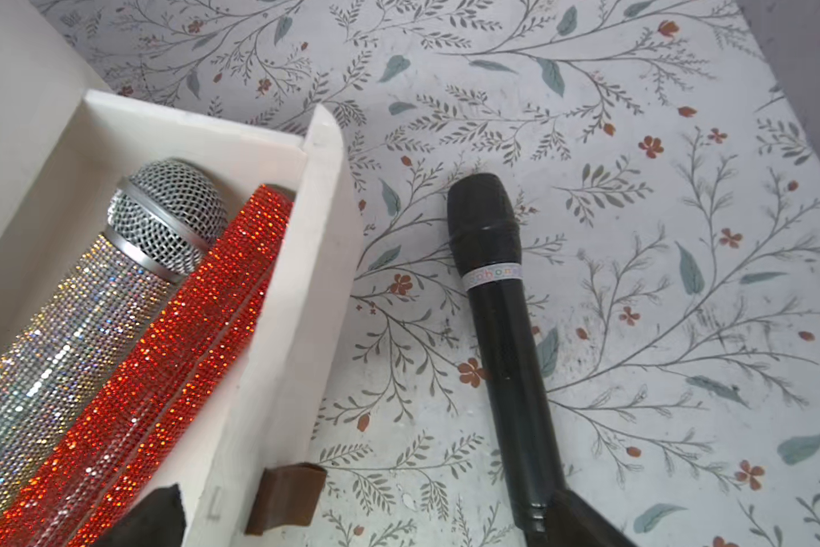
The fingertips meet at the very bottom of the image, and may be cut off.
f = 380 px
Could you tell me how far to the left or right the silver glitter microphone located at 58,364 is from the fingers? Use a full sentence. To line the gripper up with the silver glitter microphone located at 58,364, it needs to move 5.0 in left.
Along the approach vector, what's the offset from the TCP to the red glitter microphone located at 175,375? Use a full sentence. The gripper's remaining advance to be level with the red glitter microphone located at 175,375 is 2.7 in.
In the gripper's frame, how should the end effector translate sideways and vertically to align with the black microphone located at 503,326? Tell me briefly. It's 3.3 in right and 1.3 in down.
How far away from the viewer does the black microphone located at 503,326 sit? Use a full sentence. The camera is separated from the black microphone located at 503,326 by 9.2 in.
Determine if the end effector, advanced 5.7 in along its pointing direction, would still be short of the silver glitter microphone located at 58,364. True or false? False
